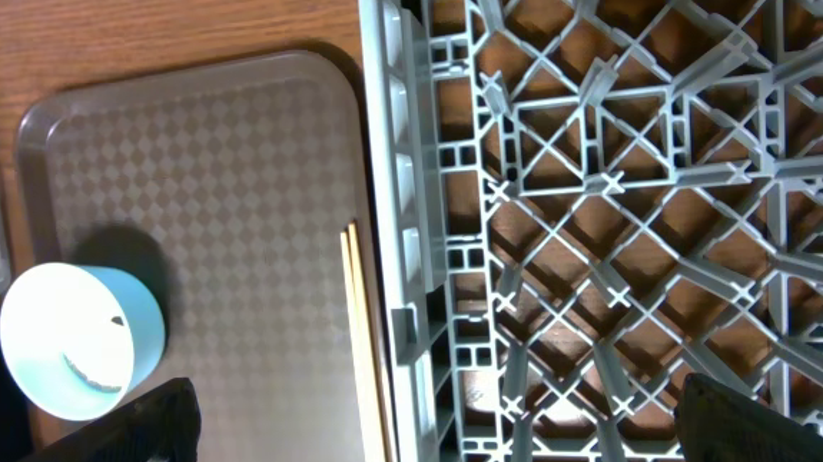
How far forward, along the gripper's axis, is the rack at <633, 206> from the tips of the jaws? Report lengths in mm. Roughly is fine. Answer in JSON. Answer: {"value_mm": 203}
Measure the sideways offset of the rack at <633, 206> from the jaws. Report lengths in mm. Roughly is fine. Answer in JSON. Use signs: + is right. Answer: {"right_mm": 119}
